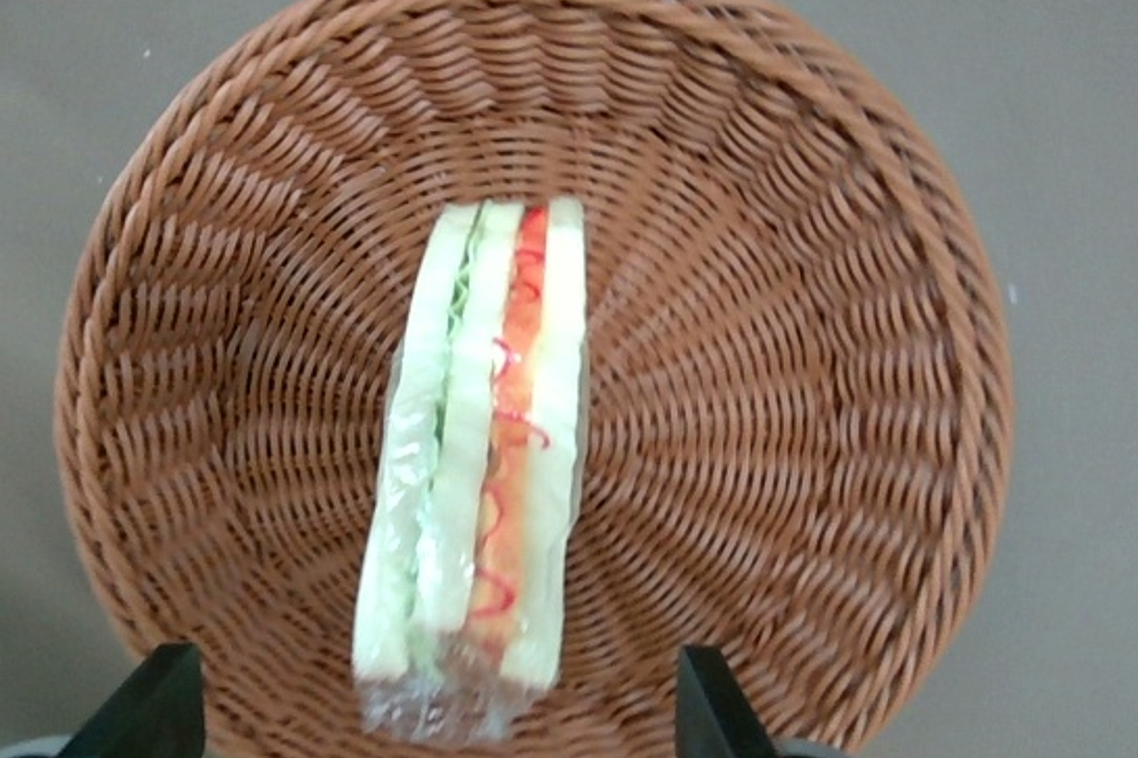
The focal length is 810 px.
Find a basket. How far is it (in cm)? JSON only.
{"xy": [793, 305], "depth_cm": 27.8}
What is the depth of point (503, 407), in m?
0.213
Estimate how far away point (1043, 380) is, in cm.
29.5
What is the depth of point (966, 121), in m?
0.278
